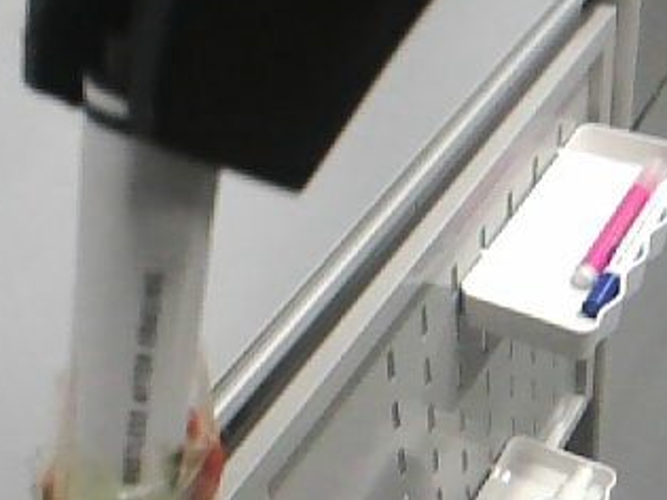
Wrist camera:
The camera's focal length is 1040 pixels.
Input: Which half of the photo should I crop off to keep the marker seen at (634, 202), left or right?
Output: left
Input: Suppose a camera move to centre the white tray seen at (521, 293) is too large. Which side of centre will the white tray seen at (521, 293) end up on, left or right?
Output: left
